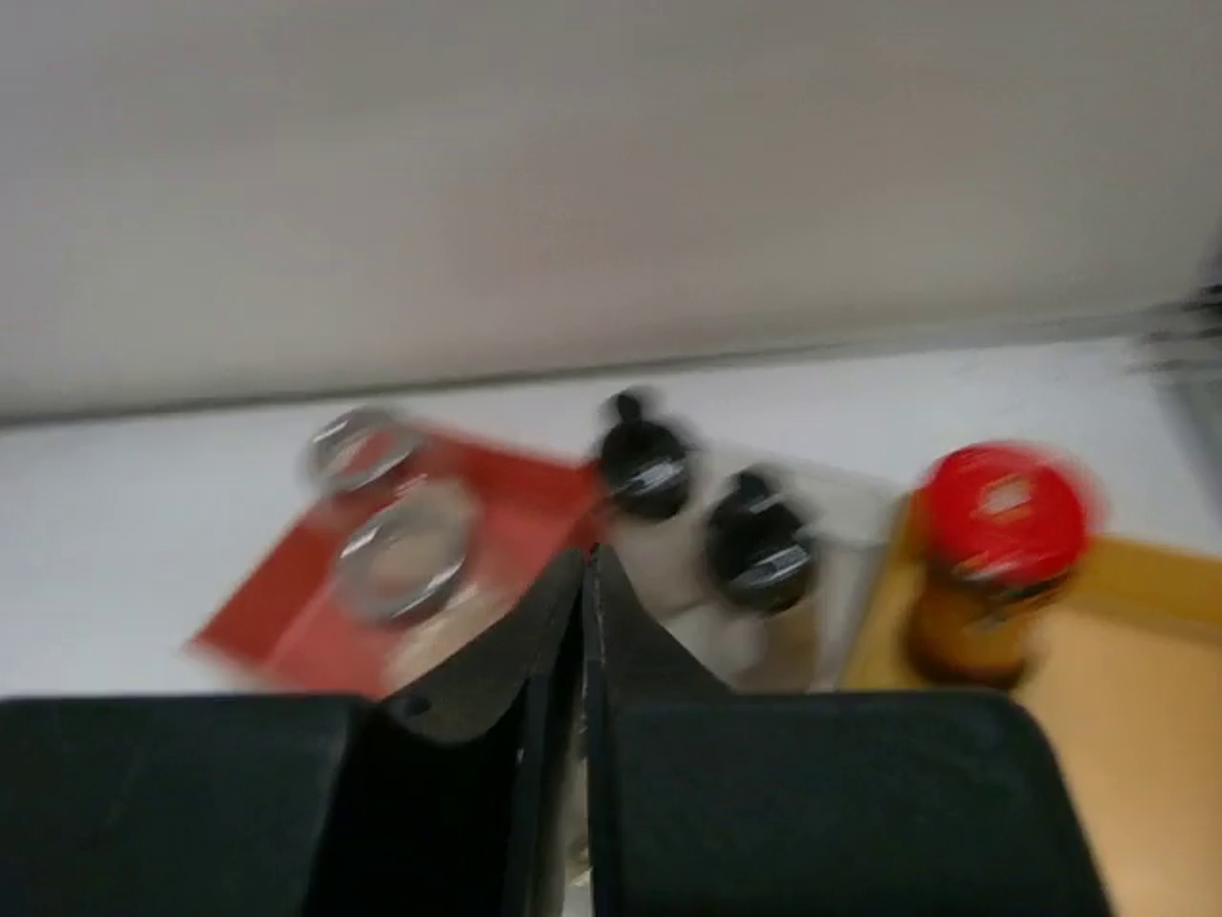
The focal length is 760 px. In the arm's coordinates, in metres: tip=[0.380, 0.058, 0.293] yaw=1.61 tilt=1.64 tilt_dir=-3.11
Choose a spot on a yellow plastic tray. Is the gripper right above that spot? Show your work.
Yellow plastic tray: pixel (1121, 686)
Going straight down, the gripper lands at: (734, 902)
Gap right in the picture ≈ 0.194 m
Gap up in the picture ≈ 0.080 m
Picture right, in the arm's axes = (cos(yaw), sin(yaw)) = (cos(1.61), sin(1.61)) = (-0.039, 0.999)
Picture up, in the arm's axes = (-sin(yaw), cos(yaw)) = (-0.999, -0.039)
Move = gap right · picture right + gap up · picture up = 0.194 · (-0.039, 0.999) + 0.080 · (-0.999, -0.039) = (-0.087, 0.191) m
New position = tip + move = (0.380, 0.058) + (-0.087, 0.191) = (0.293, 0.249) m
Distance to move = √((-0.087)² + 0.191²) = 0.210 m
Lined up (within 0.02 m)? 0.210 ≥ 0.02, so no
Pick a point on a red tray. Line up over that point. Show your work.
Red tray: pixel (287, 625)
Going straight down, the gripper lands at: (734, 902)
Gap right in the picture ≈ -0.268 m
Gap up in the picture ≈ 0.172 m
Picture right, in the arm's axes = (cos(yaw), sin(yaw)) = (cos(1.61), sin(1.61)) = (-0.039, 0.999)
Picture up, in the arm's axes = (-sin(yaw), cos(yaw)) = (-0.999, -0.039)
Move = gap right · picture right + gap up · picture up = -0.268 · (-0.039, 0.999) + 0.172 · (-0.999, -0.039) = (-0.161, -0.274) m
New position = tip + move = (0.380, 0.058) + (-0.161, -0.274) = (0.219, -0.216) m
Distance to move = √((-0.161)² + (-0.274)²) = 0.318 m
Lined up before the move (within 0.02 m)? 0.318 ≥ 0.02, so no
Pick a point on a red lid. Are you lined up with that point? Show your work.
Red lid: pixel (1007, 511)
Going straight down, the gripper lands at: (734, 902)
Gap right in the picture ≈ 0.130 m
Gap up in the picture ≈ 0.098 m
Picture right, in the arm's axes = (cos(yaw), sin(yaw)) = (cos(1.61), sin(1.61)) = (-0.039, 0.999)
Picture up, in the arm's axes = (-sin(yaw), cos(yaw)) = (-0.999, -0.039)
Move = gap right · picture right + gap up · picture up = 0.130 · (-0.039, 0.999) + 0.098 · (-0.999, -0.039) = (-0.103, 0.126) m
New position = tip + move = (0.380, 0.058) + (-0.103, 0.126) = (0.277, 0.184) m
Distance to move = √((-0.103)² + 0.126²) = 0.163 m
Lined up (within 0.02 m)? 0.163 ≥ 0.02, so no
